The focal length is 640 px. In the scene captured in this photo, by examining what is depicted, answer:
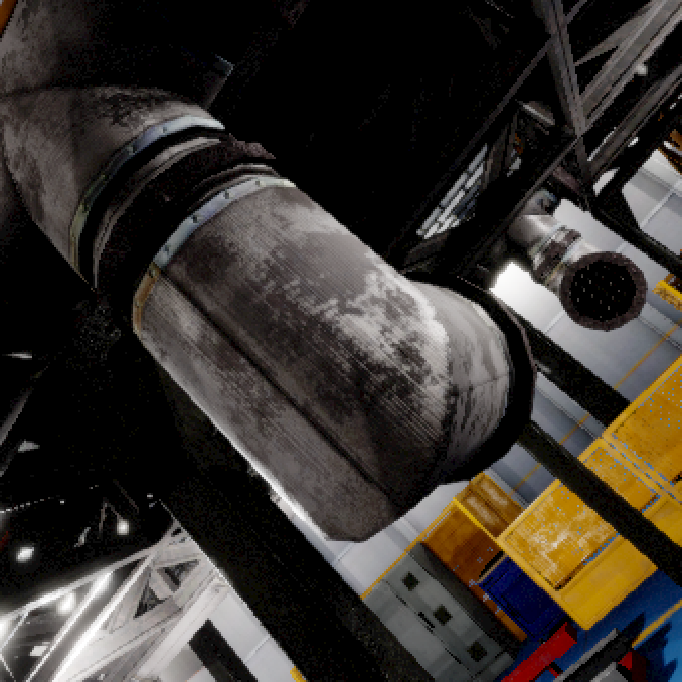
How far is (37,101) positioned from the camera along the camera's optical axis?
1348mm

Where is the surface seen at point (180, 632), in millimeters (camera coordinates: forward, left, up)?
(7051, 1802, -3212)

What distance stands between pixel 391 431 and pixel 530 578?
9387mm

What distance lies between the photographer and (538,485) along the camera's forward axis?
970 inches

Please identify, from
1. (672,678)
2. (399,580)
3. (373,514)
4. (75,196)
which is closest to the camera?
(373,514)

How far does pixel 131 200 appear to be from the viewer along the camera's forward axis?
1.25 metres

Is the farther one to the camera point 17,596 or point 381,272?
point 17,596

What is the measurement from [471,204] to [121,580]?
22571 mm

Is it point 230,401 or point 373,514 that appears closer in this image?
point 373,514

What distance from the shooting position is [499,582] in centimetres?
964

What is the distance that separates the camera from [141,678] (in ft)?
23.9

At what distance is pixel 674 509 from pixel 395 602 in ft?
15.7

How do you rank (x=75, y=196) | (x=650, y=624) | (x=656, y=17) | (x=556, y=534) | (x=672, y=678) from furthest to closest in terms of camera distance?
1. (x=556, y=534)
2. (x=650, y=624)
3. (x=672, y=678)
4. (x=656, y=17)
5. (x=75, y=196)

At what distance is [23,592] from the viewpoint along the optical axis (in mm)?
3453

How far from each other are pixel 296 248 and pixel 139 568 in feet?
13.0

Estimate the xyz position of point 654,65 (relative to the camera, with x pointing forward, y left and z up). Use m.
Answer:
(6.85, -3.19, 2.84)

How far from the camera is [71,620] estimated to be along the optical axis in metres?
4.73

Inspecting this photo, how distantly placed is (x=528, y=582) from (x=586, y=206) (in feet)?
17.3

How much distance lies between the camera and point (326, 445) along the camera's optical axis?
109 centimetres

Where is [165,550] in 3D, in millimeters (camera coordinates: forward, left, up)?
(6871, 1915, -2254)

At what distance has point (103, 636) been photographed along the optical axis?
5.92 metres

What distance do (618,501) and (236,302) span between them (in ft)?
15.4

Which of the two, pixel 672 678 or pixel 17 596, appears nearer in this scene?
pixel 17 596
